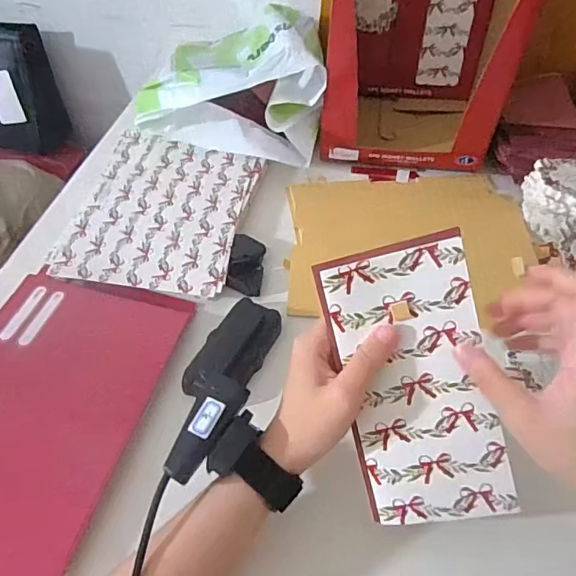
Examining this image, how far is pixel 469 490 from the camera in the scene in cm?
30.5

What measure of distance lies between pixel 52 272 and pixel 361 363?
0.340 meters

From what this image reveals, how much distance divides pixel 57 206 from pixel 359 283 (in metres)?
0.402

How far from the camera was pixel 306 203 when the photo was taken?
576 mm

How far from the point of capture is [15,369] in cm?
40.4

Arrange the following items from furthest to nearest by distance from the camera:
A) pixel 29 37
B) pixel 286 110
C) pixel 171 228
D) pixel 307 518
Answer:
pixel 29 37 > pixel 286 110 > pixel 171 228 > pixel 307 518

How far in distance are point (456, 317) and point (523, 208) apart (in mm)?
340

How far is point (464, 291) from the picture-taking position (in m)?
0.296

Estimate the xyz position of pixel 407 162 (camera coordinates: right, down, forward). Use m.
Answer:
(0.149, -0.157, 0.616)

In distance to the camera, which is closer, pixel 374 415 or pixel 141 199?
pixel 374 415

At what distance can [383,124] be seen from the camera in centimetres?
68.9

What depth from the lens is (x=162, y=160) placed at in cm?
59.3

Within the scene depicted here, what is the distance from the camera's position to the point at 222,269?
1.577 feet

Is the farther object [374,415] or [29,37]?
[29,37]

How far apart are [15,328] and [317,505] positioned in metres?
0.309

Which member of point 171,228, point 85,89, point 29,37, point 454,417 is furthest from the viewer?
point 85,89

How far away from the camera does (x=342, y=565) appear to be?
343 mm

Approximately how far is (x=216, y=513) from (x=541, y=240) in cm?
45.9

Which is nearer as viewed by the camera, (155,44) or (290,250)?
(290,250)

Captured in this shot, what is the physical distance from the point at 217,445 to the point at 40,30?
2.788 ft

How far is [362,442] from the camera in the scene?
31.4 cm

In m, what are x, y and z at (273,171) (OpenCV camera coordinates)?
(-0.020, -0.147, 0.614)

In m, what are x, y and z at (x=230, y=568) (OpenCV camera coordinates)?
(-0.039, 0.187, 0.312)
